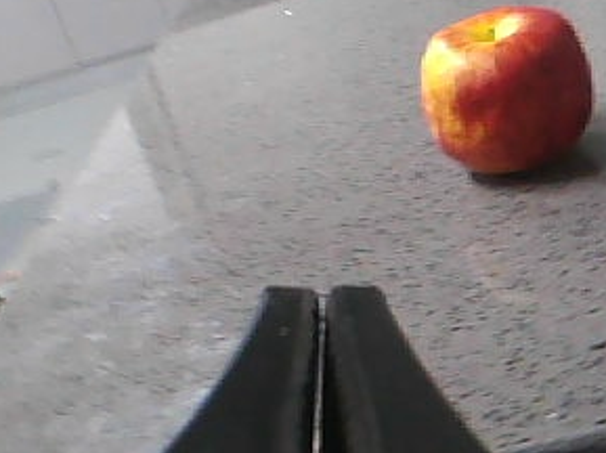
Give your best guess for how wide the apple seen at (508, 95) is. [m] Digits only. 0.068
